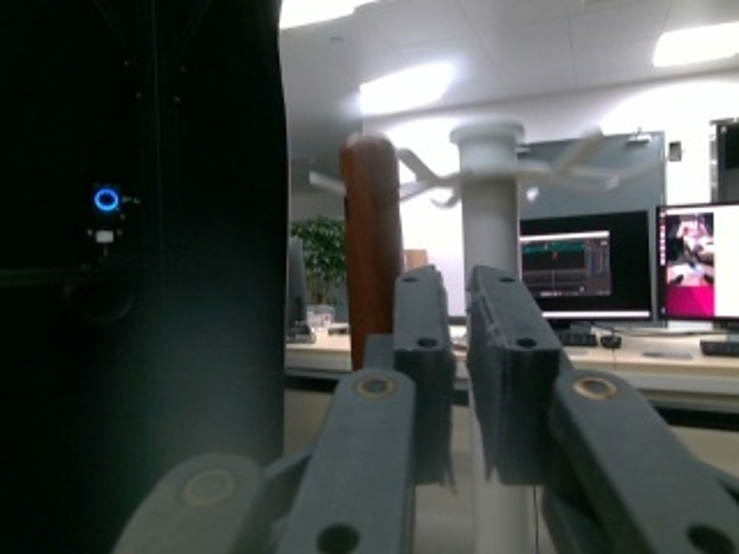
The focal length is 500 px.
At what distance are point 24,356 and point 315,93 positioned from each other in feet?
12.151

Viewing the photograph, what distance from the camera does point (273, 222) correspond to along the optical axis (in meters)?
1.385

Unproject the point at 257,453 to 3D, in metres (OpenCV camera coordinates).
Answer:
(-0.300, 0.480, 1.390)

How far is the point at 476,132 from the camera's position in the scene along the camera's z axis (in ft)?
0.521

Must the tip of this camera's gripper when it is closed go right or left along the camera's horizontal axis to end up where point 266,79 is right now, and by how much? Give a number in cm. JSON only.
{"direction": "left", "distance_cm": 29.4}

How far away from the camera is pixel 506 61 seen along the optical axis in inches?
144.45

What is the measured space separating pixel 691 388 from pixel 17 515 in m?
1.647

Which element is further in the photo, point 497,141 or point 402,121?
point 402,121

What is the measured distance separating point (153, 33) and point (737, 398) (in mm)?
1776

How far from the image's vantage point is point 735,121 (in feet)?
11.136

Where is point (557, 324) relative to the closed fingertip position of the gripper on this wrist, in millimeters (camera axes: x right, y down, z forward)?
(626, 155, 1556)

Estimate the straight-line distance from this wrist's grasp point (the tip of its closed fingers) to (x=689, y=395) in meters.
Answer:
1.333

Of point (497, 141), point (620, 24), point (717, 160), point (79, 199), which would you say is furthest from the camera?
point (717, 160)

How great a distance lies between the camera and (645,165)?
3675 millimetres

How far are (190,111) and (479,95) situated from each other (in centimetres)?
334.8

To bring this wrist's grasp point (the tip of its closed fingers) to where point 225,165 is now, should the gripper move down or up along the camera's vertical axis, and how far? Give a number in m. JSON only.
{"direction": "up", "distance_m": 0.320}

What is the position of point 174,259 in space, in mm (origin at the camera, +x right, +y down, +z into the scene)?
(-547, -49, 1466)

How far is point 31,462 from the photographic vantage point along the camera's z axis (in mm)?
1293

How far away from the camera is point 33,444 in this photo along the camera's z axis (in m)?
1.296

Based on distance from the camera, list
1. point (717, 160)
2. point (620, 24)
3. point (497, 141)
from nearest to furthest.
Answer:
point (497, 141) → point (620, 24) → point (717, 160)

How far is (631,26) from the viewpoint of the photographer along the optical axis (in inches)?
122.63

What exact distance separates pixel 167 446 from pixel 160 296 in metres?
0.421

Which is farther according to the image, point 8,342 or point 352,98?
point 352,98

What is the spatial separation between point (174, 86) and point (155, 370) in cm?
80.9

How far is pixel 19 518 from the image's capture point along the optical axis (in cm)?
127.4

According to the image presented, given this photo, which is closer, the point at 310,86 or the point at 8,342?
the point at 8,342

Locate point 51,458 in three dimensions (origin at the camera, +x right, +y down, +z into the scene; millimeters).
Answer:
(-799, 459, 1333)
